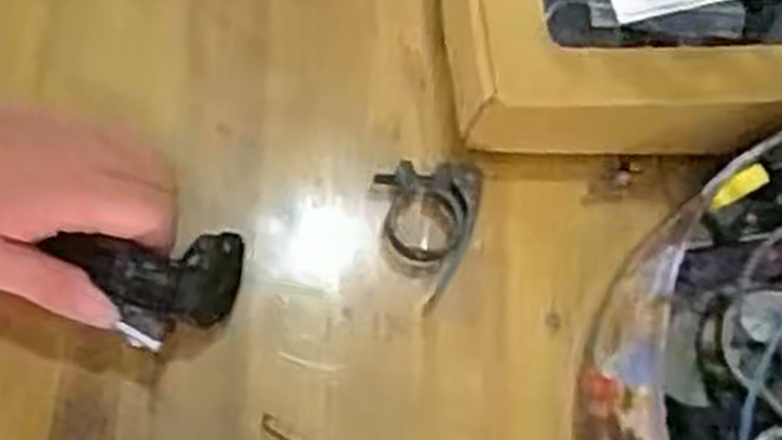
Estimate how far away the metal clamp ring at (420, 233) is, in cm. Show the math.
Edges: (429, 166), (428, 306)
Actual size ≈ 6.8 cm
Apparent size = √((429 - 428)² + (306 - 166)²) = 140 px
Focal length ≈ 1080 px
Distance = focal length × actual size / apparent size = 1080 × 6.8 / 140 = 52.5 cm
